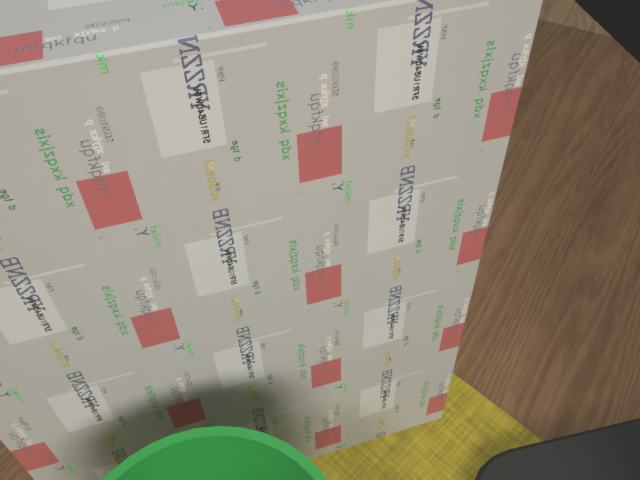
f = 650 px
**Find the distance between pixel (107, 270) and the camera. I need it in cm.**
About 17 centimeters.

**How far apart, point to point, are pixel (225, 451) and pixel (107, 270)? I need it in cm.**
About 7 centimeters.

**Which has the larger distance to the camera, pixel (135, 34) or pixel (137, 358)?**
Pixel (137, 358).

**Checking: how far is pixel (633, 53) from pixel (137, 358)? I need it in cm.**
About 20 centimeters.

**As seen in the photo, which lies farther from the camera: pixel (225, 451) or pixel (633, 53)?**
Pixel (633, 53).

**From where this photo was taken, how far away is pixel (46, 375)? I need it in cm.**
About 19 centimeters.

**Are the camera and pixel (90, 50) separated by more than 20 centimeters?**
No.

